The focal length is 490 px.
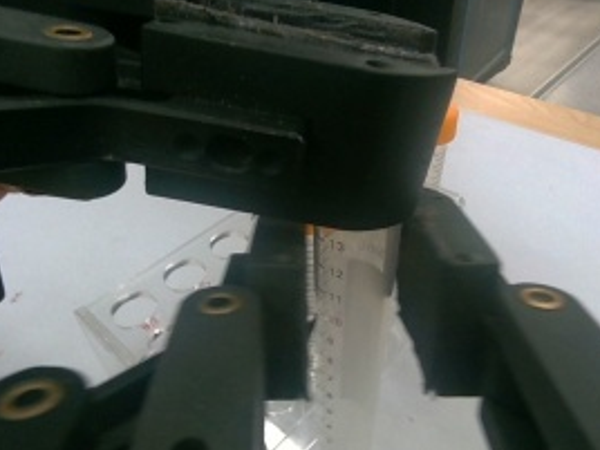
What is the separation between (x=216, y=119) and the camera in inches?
2.54

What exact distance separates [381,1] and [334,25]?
4.624ft

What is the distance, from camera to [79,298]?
0.285 meters

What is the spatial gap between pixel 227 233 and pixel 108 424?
160mm

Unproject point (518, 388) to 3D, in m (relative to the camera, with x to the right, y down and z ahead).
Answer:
(0.029, 0.022, 0.063)

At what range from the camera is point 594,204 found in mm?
326

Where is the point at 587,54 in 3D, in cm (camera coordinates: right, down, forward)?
(136.6, -80.8, 225.7)

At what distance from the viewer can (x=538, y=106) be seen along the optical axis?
0.475 m

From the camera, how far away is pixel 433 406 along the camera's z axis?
221mm

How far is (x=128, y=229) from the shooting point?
13.02 inches

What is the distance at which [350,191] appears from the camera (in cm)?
6.4

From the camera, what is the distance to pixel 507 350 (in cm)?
6.4

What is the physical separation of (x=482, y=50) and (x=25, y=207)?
1.752m

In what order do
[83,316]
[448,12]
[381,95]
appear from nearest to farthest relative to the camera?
[381,95], [83,316], [448,12]

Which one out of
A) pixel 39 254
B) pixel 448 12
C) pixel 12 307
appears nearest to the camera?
pixel 12 307

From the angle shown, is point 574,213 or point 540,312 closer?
point 540,312

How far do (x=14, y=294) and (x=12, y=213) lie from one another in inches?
3.35

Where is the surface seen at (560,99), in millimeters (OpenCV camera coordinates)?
(1052, -505, 1922)

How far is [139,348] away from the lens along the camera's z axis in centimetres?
17.4

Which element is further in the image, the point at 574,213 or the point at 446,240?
the point at 574,213

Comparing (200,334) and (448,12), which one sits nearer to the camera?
(200,334)

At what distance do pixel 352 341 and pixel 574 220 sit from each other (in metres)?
0.281

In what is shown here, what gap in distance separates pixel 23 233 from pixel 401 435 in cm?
27.5
